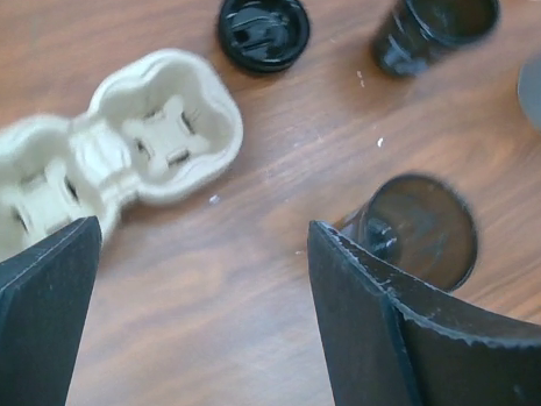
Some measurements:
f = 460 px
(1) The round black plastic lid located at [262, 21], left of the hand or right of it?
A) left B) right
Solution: B) right
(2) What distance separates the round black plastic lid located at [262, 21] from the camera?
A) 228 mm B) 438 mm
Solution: B) 438 mm
